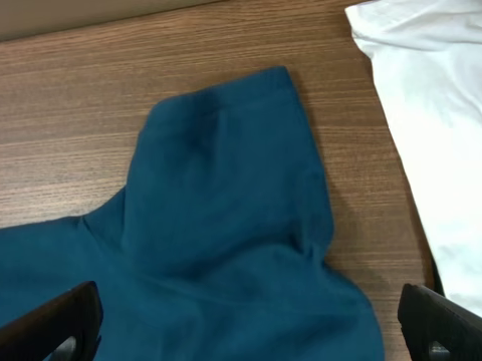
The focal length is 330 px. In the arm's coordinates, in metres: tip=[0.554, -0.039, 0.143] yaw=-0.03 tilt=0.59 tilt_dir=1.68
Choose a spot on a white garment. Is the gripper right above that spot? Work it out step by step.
White garment: at (477, 58)
Spot straight below the gripper: (275, 257)
Gap right in the image ≈ 0.142 m
Gap up in the image ≈ 0.138 m
Image right, in the arm's axes = (cos(yaw), sin(yaw)) = (cos(-0.03), sin(-0.03)) = (1.000, -0.030)
Image up, in the arm's axes = (-sin(yaw), cos(yaw)) = (0.030, 1.000)
Move = gap right * image right + gap up * image up = 0.142 * (1.000, -0.030) + 0.138 * (0.030, 1.000) = (0.146, 0.134) m
Target = tip + move = (0.554, -0.039) + (0.146, 0.134) = (0.700, 0.095) m
Distance to move = sqrt(0.146^2 + 0.134^2) = 0.198 m
Lined up (within 0.02 m)? 0.198 >= 0.02, so no
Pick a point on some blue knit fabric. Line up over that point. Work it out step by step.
Blue knit fabric: at (198, 250)
Spot straight below the gripper: (275, 257)
Gap right in the image ≈ -0.059 m
Gap up in the image ≈ 0.004 m
Image right, in the arm's axes = (cos(yaw), sin(yaw)) = (cos(-0.03), sin(-0.03)) = (1.000, -0.030)
Image up, in the arm's axes = (-sin(yaw), cos(yaw)) = (0.030, 1.000)
Move = gap right * image right + gap up * image up = -0.059 * (1.000, -0.030) + 0.004 * (0.030, 1.000) = (-0.059, 0.006) m
Target = tip + move = (0.554, -0.039) + (-0.059, 0.006) = (0.495, -0.033) m
Distance to move = sqrt((-0.059)^2 + 0.006^2) = 0.059 m
Already lined up (within 0.02 m)? 0.059 >= 0.02, so no
